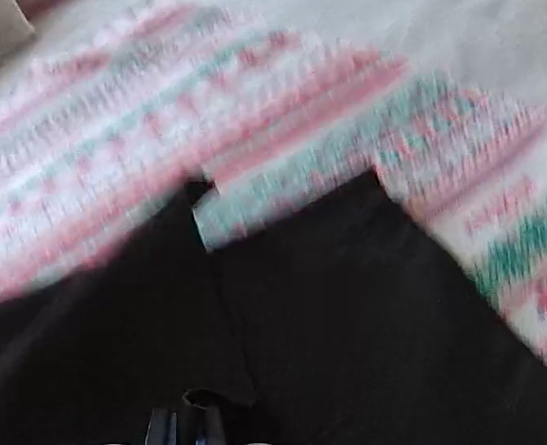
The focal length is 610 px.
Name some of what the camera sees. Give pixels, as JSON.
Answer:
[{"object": "pants", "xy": [43, 405]}]

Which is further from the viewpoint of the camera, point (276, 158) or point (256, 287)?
point (276, 158)

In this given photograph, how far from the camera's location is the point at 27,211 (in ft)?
1.249

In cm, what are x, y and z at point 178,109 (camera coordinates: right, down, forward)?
(-6.4, -7.8, 40.8)

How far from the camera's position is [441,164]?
264 mm

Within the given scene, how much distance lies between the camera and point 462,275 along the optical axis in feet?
0.682

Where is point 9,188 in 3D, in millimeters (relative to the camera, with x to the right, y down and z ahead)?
(-197, -28, 426)

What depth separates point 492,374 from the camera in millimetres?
174

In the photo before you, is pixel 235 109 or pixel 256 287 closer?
pixel 256 287

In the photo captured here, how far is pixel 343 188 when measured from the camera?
0.268 metres

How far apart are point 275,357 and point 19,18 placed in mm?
815

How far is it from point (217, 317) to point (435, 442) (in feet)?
0.319

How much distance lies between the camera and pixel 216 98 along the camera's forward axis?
40.1 centimetres

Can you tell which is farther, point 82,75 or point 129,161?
point 82,75

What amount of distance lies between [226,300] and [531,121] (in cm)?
16.1

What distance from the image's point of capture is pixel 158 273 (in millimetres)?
248

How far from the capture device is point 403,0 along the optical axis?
1.368 feet

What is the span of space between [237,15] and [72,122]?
0.172 meters
